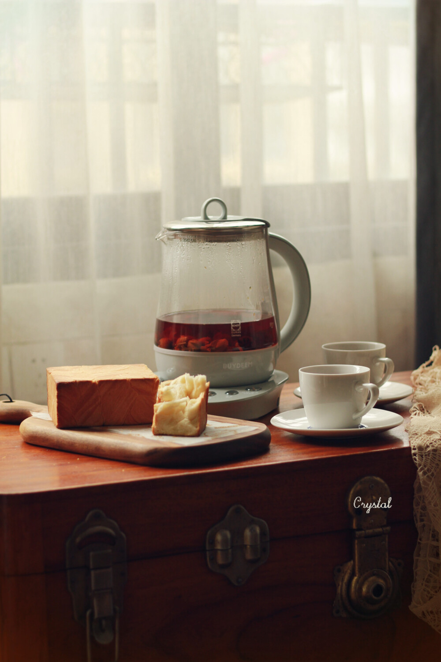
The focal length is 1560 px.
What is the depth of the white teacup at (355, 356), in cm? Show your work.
Edge pixels: (322, 345), (390, 375)
Actual size: about 8.8 cm
Size in the image = sqrt((390 - 322)^2 + (375 - 345)^2) = 74 px
Depth = focal length * actual size / size in the image = 1560 * 8.8 / 74 = 185.5 cm
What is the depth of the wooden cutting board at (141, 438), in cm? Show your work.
Edge pixels: (22, 437), (271, 440)
Actual size: about 27.1 cm
Size in the image = sqrt((271 - 22)^2 + (440 - 437)^2) = 249 px
Depth = focal length * actual size / size in the image = 1560 * 27.1 / 249 = 169.8 cm
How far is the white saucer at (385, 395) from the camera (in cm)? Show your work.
Edge pixels: (296, 396), (412, 388)
Actual size: about 14.1 cm
Size in the image = sqrt((412 - 296)^2 + (396 - 388)^2) = 116 px
Depth = focal length * actual size / size in the image = 1560 * 14.1 / 116 = 189.6 cm
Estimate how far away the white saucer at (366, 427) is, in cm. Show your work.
Edge pixels: (271, 423), (402, 422)
Actual size: about 14.8 cm
Size in the image = sqrt((402 - 271)^2 + (423 - 422)^2) = 131 px
Depth = focal length * actual size / size in the image = 1560 * 14.8 / 131 = 176.2 cm
